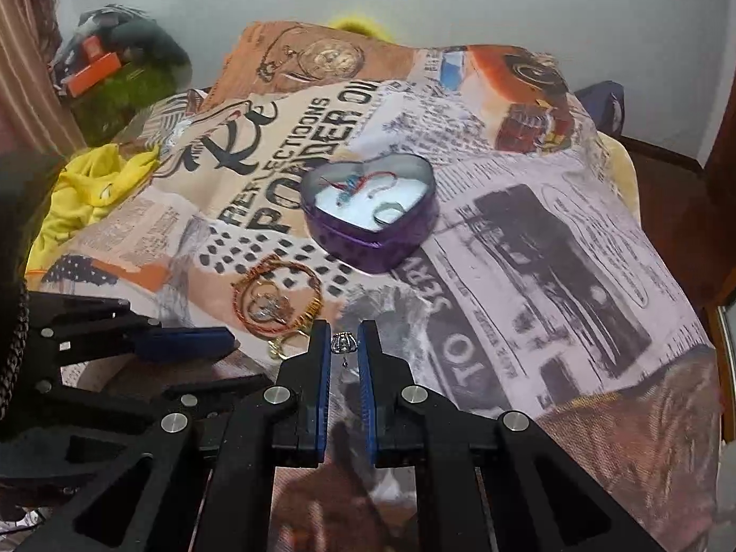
The heart tin is approximately 3.6 inches in width.
In camera coordinates, the heart tin has a depth of 7.7 inches.
